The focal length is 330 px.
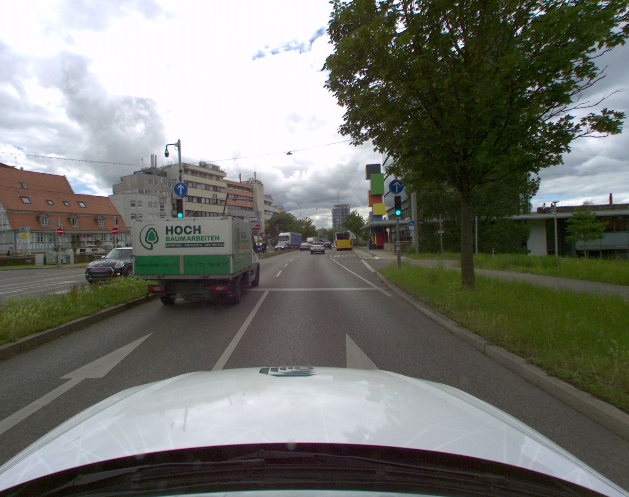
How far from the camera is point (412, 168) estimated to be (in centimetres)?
863

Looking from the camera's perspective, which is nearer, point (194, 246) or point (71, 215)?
point (194, 246)

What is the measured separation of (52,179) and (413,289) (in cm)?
8022

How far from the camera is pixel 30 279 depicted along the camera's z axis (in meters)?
15.2

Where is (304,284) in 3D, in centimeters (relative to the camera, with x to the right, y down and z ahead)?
(-43, 125, 1187)

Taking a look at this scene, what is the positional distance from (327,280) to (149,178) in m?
75.3

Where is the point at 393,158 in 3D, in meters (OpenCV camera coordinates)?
(1.98, -2.30, 8.85)

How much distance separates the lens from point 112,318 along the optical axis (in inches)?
256

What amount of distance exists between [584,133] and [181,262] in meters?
9.09

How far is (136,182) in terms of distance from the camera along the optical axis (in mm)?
72660

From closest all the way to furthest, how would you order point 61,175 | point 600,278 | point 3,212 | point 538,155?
point 538,155, point 600,278, point 3,212, point 61,175

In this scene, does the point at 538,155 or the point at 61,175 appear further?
the point at 61,175

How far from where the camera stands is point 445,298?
24.5ft

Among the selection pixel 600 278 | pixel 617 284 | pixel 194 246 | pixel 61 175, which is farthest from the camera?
pixel 61 175

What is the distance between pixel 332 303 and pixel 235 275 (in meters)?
2.54

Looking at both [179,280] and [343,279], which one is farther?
[343,279]

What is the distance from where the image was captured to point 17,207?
150 feet

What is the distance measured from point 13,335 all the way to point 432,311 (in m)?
7.20

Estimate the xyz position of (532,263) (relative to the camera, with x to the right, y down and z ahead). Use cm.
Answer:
(941, 62, 1562)

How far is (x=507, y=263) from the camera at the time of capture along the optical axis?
15.5 m

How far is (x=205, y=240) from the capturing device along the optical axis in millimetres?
6238

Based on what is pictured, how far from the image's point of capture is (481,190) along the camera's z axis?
29.3 metres

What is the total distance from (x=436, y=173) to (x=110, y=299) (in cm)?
838
